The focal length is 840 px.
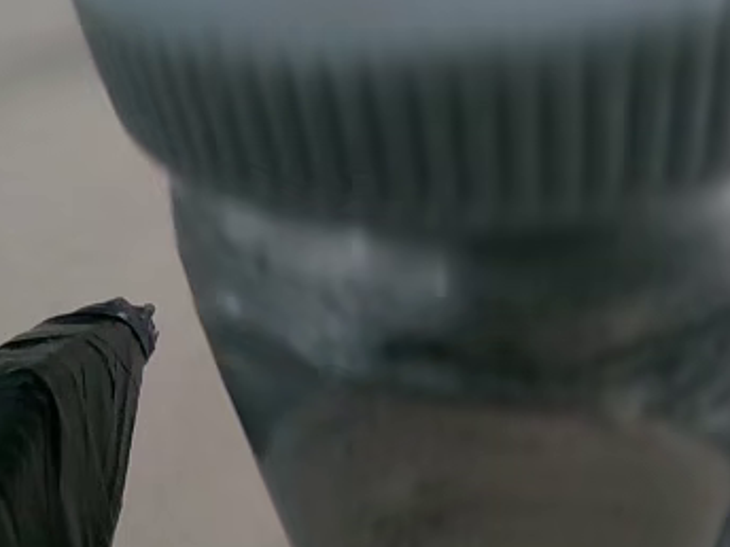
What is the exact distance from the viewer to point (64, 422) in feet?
0.241

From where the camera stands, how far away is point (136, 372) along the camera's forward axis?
9.8 cm

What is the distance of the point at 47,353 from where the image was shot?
0.079 m

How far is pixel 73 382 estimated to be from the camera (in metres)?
0.078

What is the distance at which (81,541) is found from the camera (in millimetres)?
77

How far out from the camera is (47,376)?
7.4 centimetres

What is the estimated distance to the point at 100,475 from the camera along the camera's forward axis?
8.2cm
